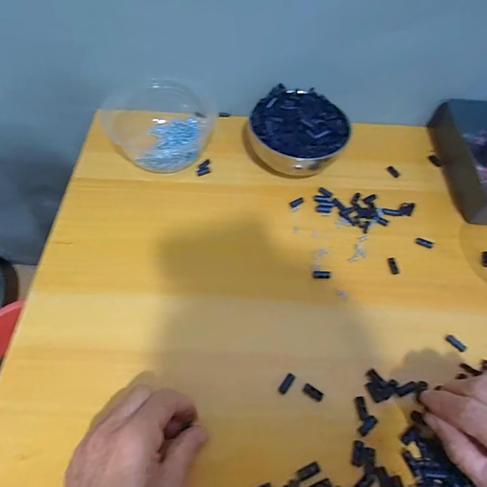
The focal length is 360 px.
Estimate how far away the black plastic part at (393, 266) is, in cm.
39.4
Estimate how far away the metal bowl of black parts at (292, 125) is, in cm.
45.7
